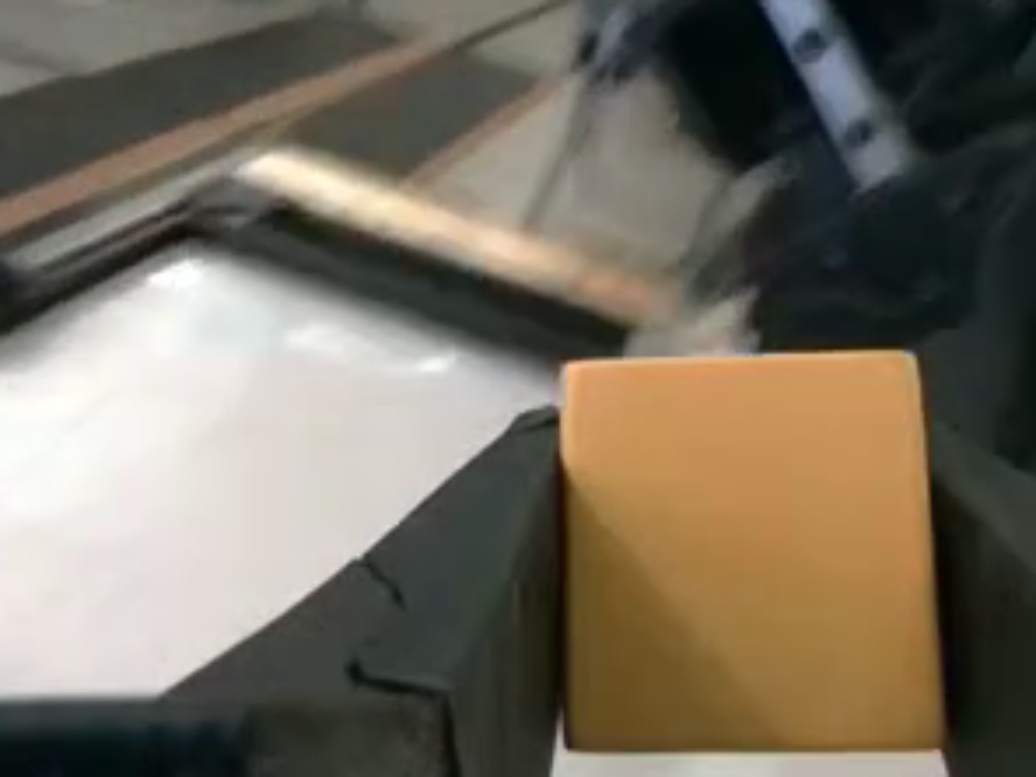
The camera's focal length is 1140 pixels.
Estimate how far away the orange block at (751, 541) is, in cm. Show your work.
Physical size: about 3.1 cm
Endpoints: (748, 359), (755, 751)
Apparent size = sqrt((755 - 748)^2 + (751 - 359)^2) = 392 px
Distance = focal length * physical size / apparent size = 1140 * 3.1 / 392 = 9.0 cm
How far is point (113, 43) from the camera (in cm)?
353.9
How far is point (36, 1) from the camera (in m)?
3.73
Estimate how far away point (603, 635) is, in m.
0.09
